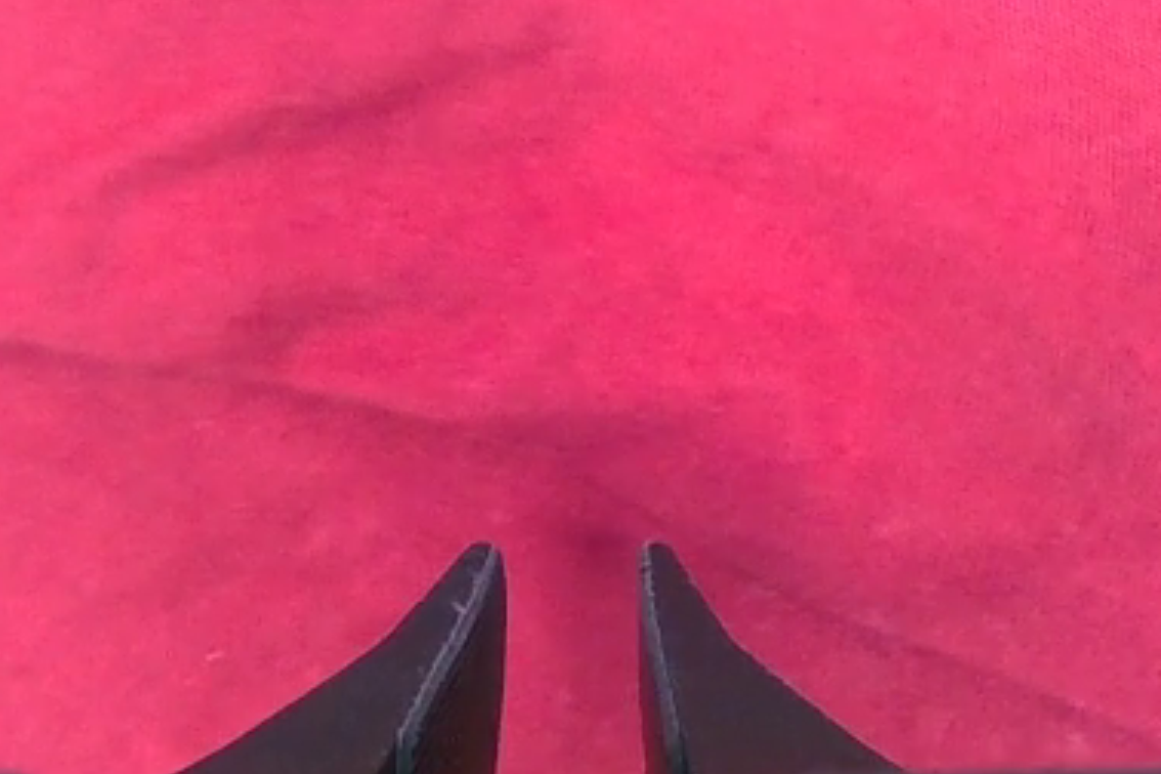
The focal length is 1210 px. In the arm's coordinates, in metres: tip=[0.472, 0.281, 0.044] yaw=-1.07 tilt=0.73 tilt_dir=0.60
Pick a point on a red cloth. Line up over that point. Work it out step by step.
Red cloth: at (247, 142)
Where the gripper would land: (583, 531)
Offset right in the image ≈ -0.045 m
Offset up in the image ≈ 0.054 m
Image right, in the arm's axes = (cos(yaw), sin(yaw)) = (cos(-1.07), sin(-1.07)) = (0.480, -0.877)
Image up, in the arm's axes = (-sin(yaw), cos(yaw)) = (0.877, 0.480)
Move = offset right · image right + offset up · image up = -0.045 · (0.480, -0.877) + 0.054 · (0.877, 0.480) = (0.026, 0.065) m
New position = tip + move = (0.472, 0.281) + (0.026, 0.065) = (0.498, 0.346) m
Length of the move = √(0.026² + 0.065²) = 0.070 m
Lined up before the move (within 0.02 m)? 0.070 ≥ 0.02, so no
